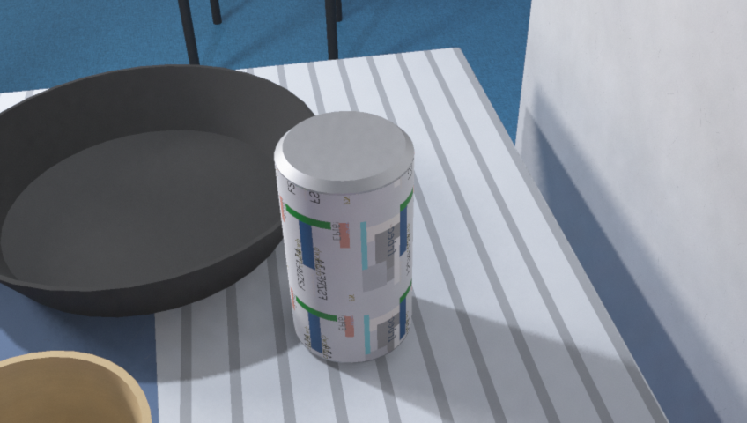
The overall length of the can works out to 132mm.
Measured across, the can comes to 63mm.
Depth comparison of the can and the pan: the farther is the pan.
